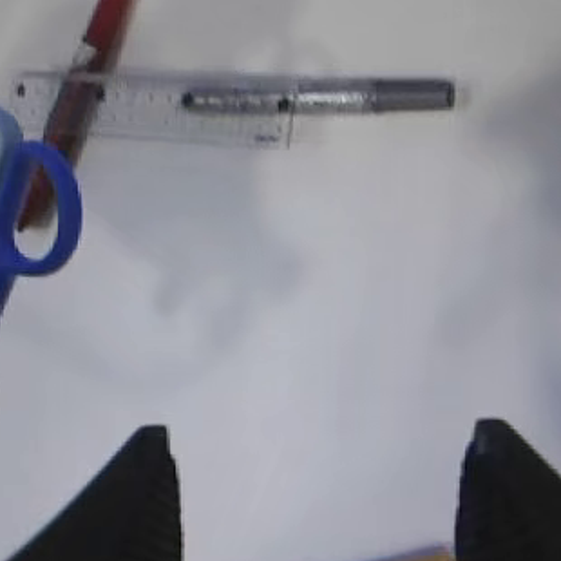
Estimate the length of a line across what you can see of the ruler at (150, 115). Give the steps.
Real span ≈ 3.2 cm
Edges: (149, 139), (153, 73)
Apparent span = √((153 − 149)² + (139 − 73)²) = 66 px
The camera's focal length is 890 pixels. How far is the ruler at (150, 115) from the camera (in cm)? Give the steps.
Distance from the camera = focal length × real span / apparent span = 890 × 3.2 / 66 = 43.2 cm
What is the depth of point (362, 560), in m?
0.36
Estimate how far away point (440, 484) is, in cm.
35.1
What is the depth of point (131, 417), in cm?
41.9
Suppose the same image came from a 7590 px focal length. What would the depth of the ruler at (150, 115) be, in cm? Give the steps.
Distance from the camera = focal length × real span / apparent span = 7590 × 3.2 / 66 = 368.0 cm
